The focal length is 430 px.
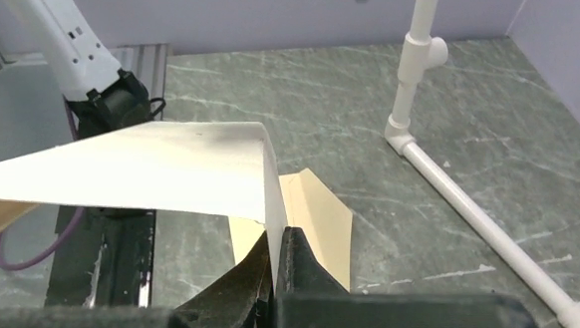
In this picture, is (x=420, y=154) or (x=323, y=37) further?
(x=323, y=37)

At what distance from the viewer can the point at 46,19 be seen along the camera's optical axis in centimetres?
46.4

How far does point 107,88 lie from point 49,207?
0.193 metres

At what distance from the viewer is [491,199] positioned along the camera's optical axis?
0.620m

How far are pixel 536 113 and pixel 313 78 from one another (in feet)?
1.311

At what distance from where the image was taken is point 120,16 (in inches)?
30.91

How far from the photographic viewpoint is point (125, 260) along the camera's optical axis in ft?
1.772

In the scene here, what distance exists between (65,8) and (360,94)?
1.542 feet

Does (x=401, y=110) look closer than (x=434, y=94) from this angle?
Yes

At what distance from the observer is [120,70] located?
53.7 cm

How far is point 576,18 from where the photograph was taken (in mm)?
750

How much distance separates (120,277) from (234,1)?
516 millimetres

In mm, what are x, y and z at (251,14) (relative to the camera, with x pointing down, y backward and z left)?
(-275, -812, 70)

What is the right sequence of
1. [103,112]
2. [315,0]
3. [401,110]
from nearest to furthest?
[103,112] → [401,110] → [315,0]

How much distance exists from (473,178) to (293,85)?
0.344 meters

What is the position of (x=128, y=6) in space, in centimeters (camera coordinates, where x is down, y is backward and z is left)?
(-27.5, -77.4, 28.3)

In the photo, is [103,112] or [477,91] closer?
[103,112]

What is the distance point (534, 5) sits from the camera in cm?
85.2

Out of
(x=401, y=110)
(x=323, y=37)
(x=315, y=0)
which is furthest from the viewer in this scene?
(x=323, y=37)

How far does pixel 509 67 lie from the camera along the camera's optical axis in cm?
83.9

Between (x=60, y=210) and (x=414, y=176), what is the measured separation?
0.501m

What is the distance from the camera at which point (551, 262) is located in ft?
1.813

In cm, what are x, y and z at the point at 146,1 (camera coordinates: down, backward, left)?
(-28.3, -77.2, 24.9)
